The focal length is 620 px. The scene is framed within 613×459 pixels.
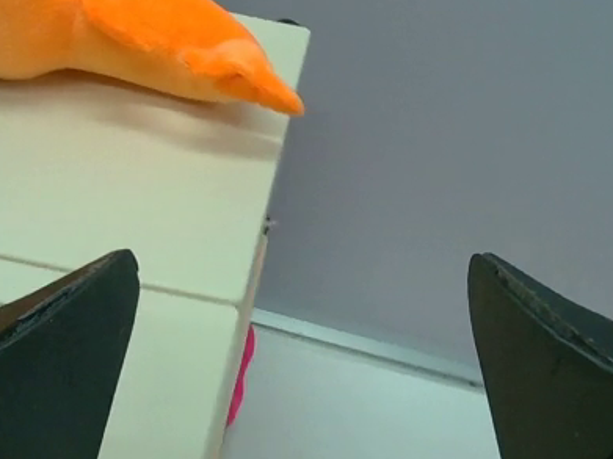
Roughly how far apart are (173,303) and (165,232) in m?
0.04

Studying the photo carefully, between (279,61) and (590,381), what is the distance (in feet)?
1.06

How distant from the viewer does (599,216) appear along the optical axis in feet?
1.88

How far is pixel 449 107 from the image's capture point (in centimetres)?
51.6

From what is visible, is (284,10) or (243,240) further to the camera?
(284,10)

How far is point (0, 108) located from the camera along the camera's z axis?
0.31m

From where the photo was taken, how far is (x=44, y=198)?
0.27 m

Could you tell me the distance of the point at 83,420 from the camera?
121 millimetres

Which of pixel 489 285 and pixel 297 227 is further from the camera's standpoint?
pixel 297 227

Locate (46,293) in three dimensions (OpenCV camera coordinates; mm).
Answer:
(-48, 12, 115)

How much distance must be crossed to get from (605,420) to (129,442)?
16.9cm

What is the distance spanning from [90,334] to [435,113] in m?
0.45

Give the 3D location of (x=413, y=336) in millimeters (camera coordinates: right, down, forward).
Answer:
(133, 132, 774)

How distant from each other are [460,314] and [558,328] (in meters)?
0.65

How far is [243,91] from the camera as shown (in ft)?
0.94

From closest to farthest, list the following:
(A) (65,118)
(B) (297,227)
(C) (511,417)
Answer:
(C) (511,417) → (A) (65,118) → (B) (297,227)

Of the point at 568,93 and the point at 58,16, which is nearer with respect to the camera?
the point at 58,16

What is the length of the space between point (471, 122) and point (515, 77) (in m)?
0.06

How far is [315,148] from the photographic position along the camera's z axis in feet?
1.90

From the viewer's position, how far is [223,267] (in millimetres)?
264

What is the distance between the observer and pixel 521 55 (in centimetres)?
46.9

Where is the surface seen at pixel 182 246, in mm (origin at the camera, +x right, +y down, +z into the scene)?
(-53, 7, 268)

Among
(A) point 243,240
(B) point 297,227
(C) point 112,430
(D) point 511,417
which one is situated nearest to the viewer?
(D) point 511,417
